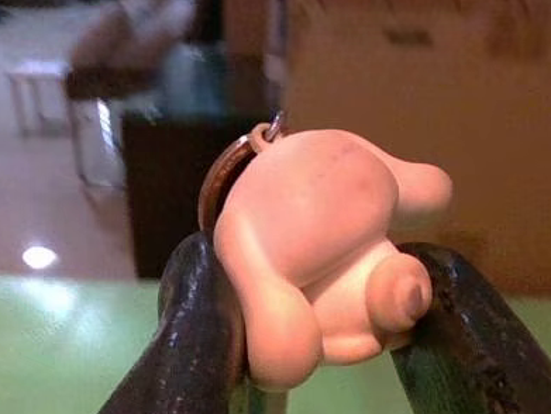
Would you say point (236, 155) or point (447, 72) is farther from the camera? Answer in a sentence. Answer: It's point (447, 72).
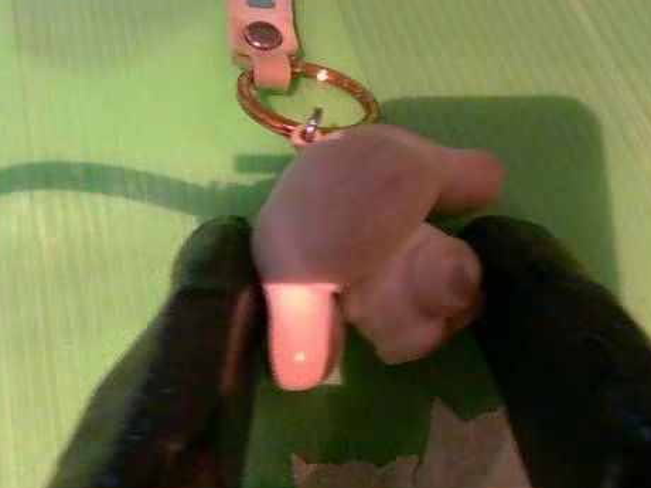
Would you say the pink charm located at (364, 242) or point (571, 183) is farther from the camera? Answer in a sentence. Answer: It's point (571, 183).
